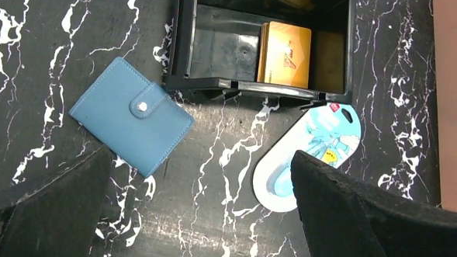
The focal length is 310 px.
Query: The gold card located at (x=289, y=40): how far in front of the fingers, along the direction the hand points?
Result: 0.215 m
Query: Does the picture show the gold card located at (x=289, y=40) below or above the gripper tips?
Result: above
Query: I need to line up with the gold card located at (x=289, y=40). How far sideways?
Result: right 0.100 m
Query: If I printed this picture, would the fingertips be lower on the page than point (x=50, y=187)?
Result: no
